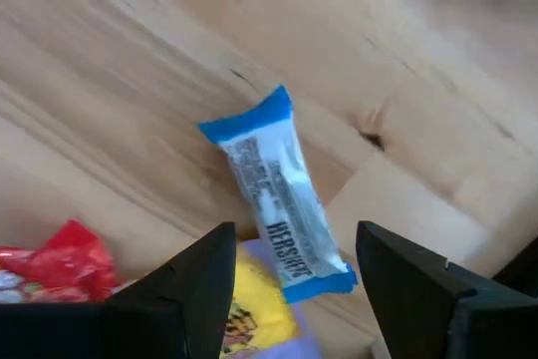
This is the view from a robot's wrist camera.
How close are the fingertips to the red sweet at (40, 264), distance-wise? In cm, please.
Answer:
10.4 cm
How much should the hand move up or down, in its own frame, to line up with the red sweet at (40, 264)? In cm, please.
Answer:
down by 2.0 cm
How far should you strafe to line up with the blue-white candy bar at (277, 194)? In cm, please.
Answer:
left by 0.8 cm
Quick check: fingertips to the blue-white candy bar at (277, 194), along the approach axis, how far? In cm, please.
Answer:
1.3 cm
